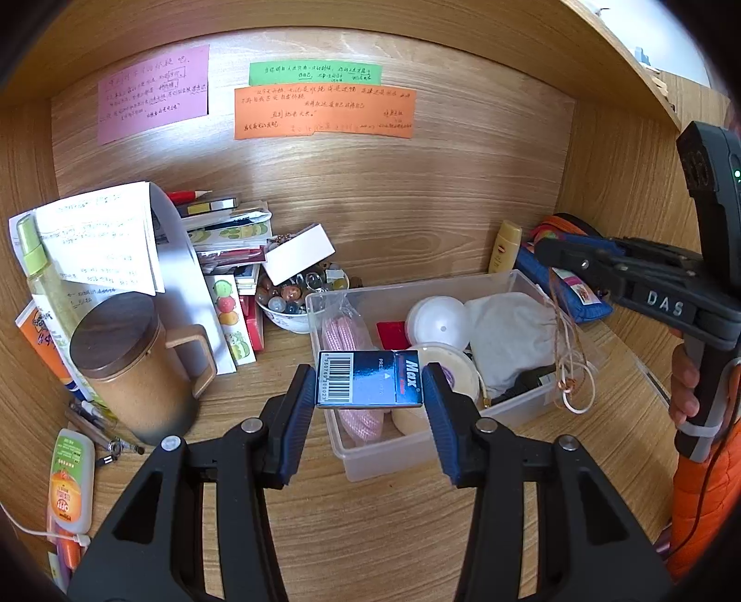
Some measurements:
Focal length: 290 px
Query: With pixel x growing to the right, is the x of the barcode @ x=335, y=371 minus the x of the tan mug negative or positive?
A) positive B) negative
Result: A
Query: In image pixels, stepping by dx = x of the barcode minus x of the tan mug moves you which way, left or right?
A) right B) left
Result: A
